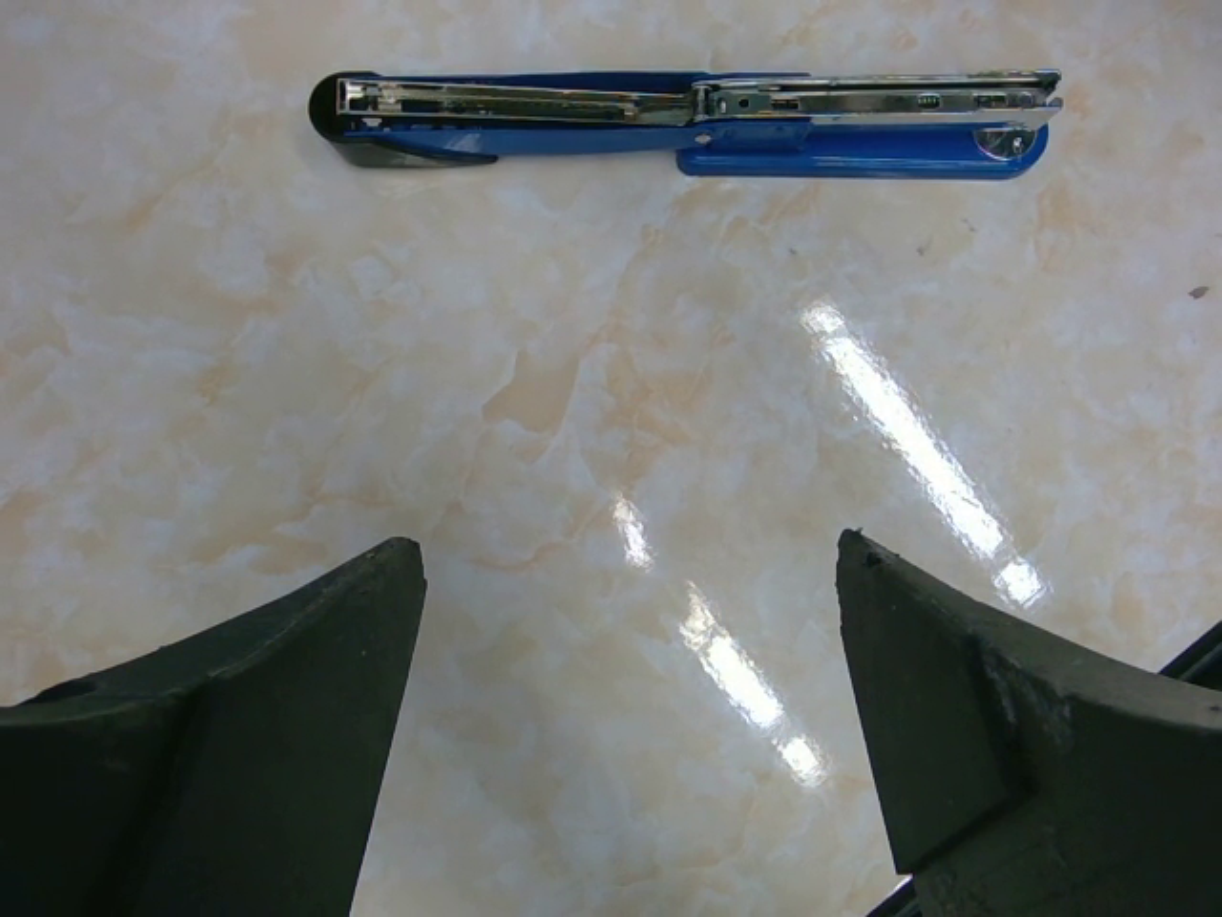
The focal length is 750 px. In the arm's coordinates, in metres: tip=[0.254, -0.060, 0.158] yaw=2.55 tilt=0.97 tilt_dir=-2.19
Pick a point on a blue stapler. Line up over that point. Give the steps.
Blue stapler: pixel (978, 125)
Where the gripper would land: (615, 544)
Gap right in the picture ≈ 0.143 m
Gap up in the picture ≈ 0.162 m
Picture right, in the arm's axes = (cos(yaw), sin(yaw)) = (cos(2.55), sin(2.55)) = (-0.830, 0.558)
Picture up, in the arm's axes = (-sin(yaw), cos(yaw)) = (-0.558, -0.830)
Move = gap right × picture right + gap up × picture up = 0.143 × (-0.830, 0.558) + 0.162 × (-0.558, -0.830) = (-0.209, -0.055) m
Target = tip + move = (0.254, -0.060) + (-0.209, -0.055) = (0.045, -0.115) m
Length of the move = √((-0.209)² + (-0.055)²) = 0.216 m
Lined up to begin with (within 0.02 m)? 0.216 ≥ 0.02, so no
